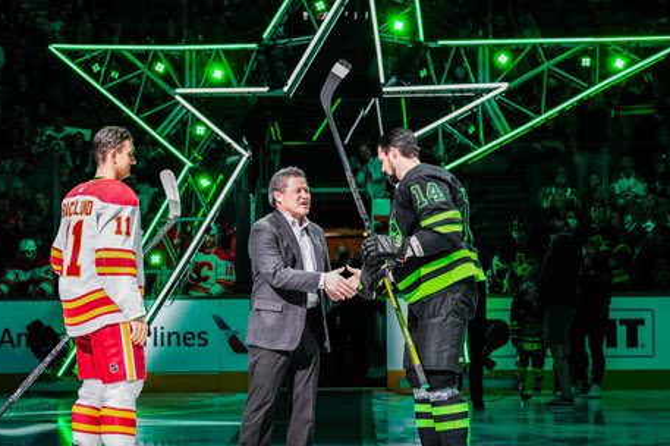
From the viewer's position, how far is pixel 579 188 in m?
19.0

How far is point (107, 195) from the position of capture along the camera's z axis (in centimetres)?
816

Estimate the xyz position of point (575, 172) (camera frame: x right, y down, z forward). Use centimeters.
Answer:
(335, -71, 1927)

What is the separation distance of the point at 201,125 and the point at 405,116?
2.56 m

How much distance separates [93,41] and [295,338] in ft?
51.3

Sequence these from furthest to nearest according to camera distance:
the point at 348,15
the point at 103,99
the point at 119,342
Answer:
the point at 103,99 → the point at 348,15 → the point at 119,342

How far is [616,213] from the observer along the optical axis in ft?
60.6

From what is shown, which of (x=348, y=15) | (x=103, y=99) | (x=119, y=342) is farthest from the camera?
(x=103, y=99)

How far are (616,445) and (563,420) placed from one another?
2.29m

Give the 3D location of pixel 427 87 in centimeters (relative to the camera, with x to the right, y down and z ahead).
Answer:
(99, -145, 1467)

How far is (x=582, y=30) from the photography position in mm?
24371

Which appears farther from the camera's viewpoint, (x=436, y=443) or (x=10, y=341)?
(x=10, y=341)

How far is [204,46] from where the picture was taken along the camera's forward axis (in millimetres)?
15472

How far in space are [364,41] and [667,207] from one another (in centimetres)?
614

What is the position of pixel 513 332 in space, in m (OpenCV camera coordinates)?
(2.17, 1.32, 16.79)

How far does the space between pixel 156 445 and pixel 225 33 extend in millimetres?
11107

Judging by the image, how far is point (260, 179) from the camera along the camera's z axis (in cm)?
1713

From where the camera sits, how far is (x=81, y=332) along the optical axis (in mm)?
8135

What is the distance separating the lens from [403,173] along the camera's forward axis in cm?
881

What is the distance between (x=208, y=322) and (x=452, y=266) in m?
9.36

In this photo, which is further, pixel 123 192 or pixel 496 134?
pixel 496 134

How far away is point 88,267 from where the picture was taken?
26.7ft
